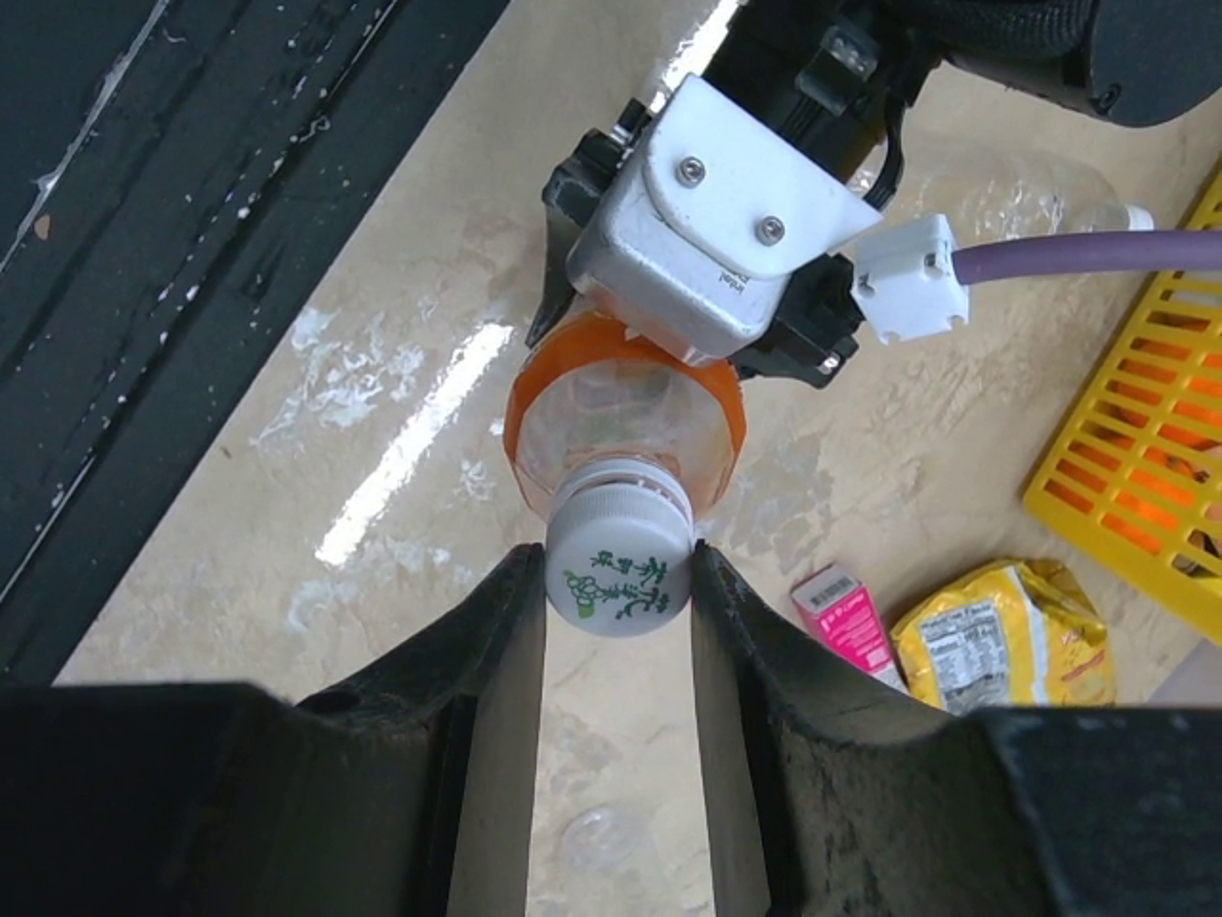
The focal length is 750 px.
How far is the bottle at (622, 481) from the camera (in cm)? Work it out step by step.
Actual span ≈ 5.1 cm
Endpoints: (505, 441), (705, 511)
Span in pixels = sqrt((705 - 505)^2 + (511 - 441)^2) = 212 px
Distance = focal length * actual span / span in pixels = 750 * 5.1 / 212 = 18.0 cm
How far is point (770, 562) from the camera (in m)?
0.46
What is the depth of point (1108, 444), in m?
0.45
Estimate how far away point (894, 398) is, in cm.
44.8
